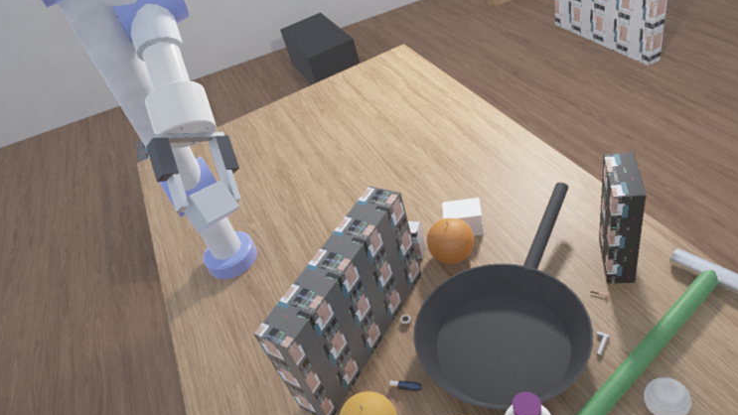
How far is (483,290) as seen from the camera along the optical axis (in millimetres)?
873

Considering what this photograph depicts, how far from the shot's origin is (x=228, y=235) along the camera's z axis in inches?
39.89

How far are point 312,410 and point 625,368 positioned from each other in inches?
16.47

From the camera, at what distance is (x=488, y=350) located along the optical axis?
0.80 meters

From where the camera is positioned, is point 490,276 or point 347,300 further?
point 490,276

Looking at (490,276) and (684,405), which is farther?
(490,276)

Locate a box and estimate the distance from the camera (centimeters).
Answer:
(343, 303), 74.5 centimeters

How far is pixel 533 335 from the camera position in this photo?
80.5 centimetres

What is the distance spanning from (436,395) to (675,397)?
29.0 cm

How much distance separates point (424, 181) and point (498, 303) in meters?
0.34

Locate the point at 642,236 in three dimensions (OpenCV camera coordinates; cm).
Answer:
(43.1, 4.7, 89.5)

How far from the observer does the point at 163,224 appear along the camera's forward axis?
3.996 feet

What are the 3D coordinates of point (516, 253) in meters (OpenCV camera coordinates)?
(0.244, 0.076, 0.928)

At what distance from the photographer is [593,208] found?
0.96 m

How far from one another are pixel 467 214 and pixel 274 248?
0.38m

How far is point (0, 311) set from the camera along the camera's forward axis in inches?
96.63

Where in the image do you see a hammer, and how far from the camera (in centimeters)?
(661, 335), 73.9 centimeters

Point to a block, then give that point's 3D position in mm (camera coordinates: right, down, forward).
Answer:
(210, 206), at (-182, -2, 633)

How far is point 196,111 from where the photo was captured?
0.65 metres
